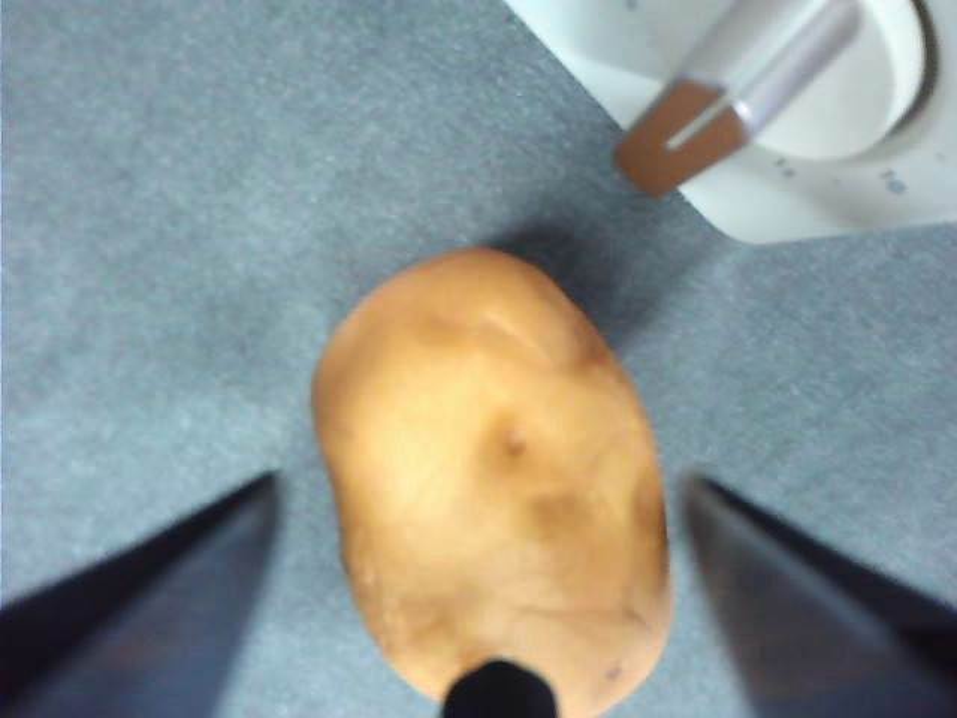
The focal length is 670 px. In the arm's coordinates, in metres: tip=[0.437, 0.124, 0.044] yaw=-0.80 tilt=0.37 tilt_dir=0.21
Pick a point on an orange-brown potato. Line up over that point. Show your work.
Orange-brown potato: pixel (494, 465)
Going straight down, the gripper lands at: (489, 487)
Offset right in the picture ≈ -0.006 m
Offset up in the picture ≈ 0.011 m
Picture right, in the arm's axes = (cos(yaw), sin(yaw)) = (cos(-0.80), sin(-0.80)) = (0.697, -0.717)
Picture up, in the arm's axes = (-sin(yaw), cos(yaw)) = (0.717, 0.697)
Move = offset right × picture right + offset up × picture up = -0.006 × (0.697, -0.717) + 0.011 × (0.717, 0.697) = (0.004, 0.012) m
New position = tip + move = (0.437, 0.124) + (0.004, 0.012) = (0.441, 0.136) m
Length of the move = √(0.004² + 0.012²) = 0.013 m
Lined up before the move (within 0.02 m)? 0.013 < 0.02, so yes
